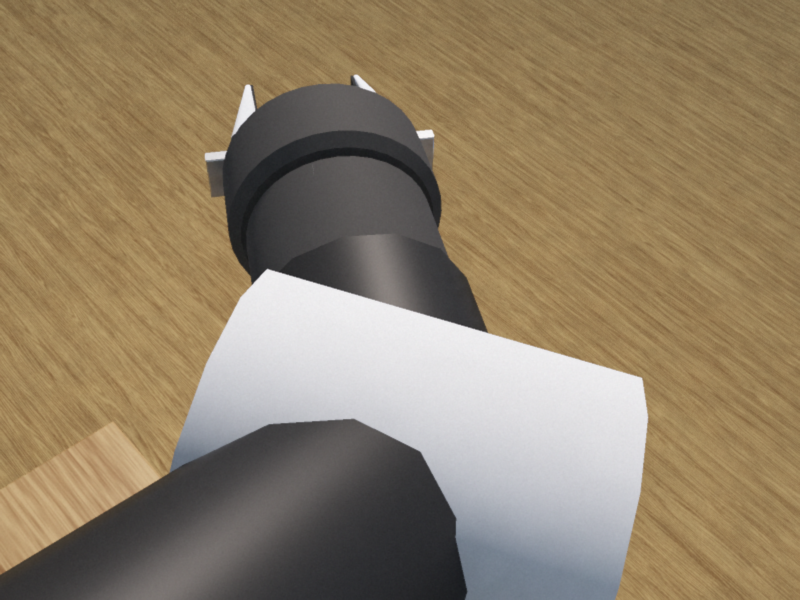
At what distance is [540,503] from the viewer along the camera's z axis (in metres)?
0.217

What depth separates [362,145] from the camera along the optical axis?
1.082 ft

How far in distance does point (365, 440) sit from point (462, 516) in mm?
29

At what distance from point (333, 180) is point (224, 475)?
0.471 ft

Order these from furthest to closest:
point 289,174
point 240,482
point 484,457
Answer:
1. point 289,174
2. point 484,457
3. point 240,482

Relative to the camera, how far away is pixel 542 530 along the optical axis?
0.706 feet

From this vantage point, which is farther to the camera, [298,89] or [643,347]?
[643,347]

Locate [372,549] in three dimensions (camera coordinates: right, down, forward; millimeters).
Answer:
(-6, 53, 193)

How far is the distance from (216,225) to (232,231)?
65.55 inches

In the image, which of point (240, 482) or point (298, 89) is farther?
point (298, 89)

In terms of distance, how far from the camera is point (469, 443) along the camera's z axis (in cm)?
22.1

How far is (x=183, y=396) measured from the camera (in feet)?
5.505

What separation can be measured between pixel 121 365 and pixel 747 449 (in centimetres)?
120.0

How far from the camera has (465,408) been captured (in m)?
0.227

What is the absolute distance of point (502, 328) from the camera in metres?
1.888

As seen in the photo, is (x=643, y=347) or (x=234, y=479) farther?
(x=643, y=347)

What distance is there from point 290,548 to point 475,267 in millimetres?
1826

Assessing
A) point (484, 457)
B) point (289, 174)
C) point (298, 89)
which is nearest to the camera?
point (484, 457)

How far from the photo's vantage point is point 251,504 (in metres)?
0.187

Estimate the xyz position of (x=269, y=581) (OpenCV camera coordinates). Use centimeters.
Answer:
(-2.4, 5.3, 17.2)

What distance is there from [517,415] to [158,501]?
8.9 centimetres

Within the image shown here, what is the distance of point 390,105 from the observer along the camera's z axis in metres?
0.358

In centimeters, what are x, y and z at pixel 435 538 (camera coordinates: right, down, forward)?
(0.8, 5.4, 20.8)
